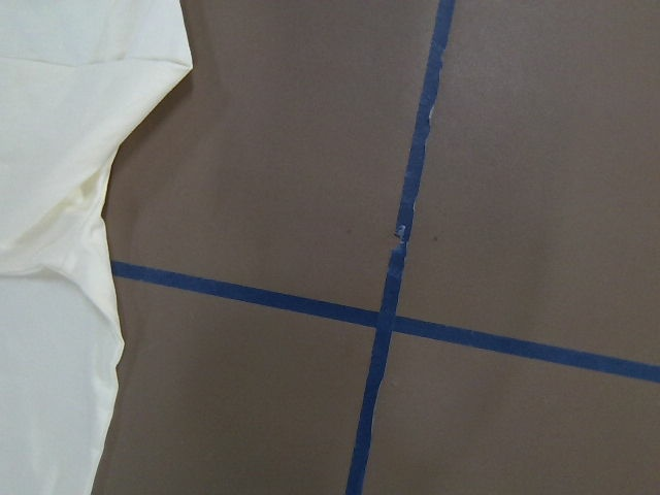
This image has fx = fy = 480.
Q1. Does the spot at (100, 66) lie beyond 49 cm of the camera?
A1. no

Q2. What is the distance between the camera and the spot at (628, 232)? Report lengths in centimetres.
A2. 29.3 cm

Q3. distance from the spot at (455, 471) to the spot at (618, 289)? Report lengths in centimetres.
A3. 15.1 cm

Q4. What is the direct line distance between the spot at (100, 66) and the spot at (192, 55)? Report lengths in centimetres.
A4. 6.5 cm

Q5. What is the distance between the camera and the spot at (417, 396)? Report lengths in centimetres.
A5. 29.9 cm

Q6. Estimate the distance from the camera to the spot at (618, 289). Report lengths in centimetres.
A6. 29.2 cm

Q7. For this image, determine the depth of the spot at (192, 55). Report lengths in centimetres.
A7. 32.5 cm

